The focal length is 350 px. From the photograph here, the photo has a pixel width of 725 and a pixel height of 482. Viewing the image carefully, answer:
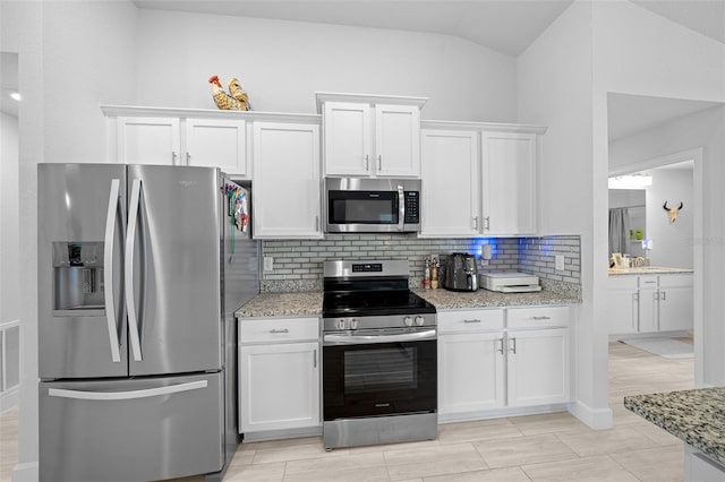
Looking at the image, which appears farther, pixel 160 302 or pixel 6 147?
pixel 6 147

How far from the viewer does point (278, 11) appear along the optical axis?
297 cm

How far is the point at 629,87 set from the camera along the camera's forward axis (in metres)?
2.53

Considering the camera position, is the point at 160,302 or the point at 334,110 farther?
the point at 334,110

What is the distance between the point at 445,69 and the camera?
3305 mm

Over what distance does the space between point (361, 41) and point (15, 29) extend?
239cm

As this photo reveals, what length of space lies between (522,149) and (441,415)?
7.45ft

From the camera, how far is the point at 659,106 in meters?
2.81

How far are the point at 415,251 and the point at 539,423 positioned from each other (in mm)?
1632

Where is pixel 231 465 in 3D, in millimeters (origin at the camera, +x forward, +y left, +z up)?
(2133, 807, -1387)

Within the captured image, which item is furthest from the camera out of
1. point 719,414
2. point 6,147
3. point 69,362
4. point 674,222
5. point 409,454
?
point 674,222

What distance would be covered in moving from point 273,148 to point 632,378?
3.92 m

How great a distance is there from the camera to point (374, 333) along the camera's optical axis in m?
2.26

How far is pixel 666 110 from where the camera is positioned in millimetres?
2895

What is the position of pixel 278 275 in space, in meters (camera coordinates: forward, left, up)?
(3.00, 0.73, -0.30)

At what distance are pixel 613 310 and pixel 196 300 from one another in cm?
489

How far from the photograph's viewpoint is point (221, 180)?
2018 millimetres

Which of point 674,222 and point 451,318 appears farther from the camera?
point 674,222

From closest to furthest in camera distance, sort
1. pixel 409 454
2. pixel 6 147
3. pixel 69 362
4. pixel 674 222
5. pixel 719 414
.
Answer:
pixel 719 414 → pixel 69 362 → pixel 409 454 → pixel 6 147 → pixel 674 222

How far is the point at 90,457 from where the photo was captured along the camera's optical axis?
183cm

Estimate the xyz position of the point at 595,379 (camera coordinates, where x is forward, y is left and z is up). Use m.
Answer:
(2.49, -1.68, -1.00)

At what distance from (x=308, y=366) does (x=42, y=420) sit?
4.63 feet

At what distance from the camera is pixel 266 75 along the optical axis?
120 inches
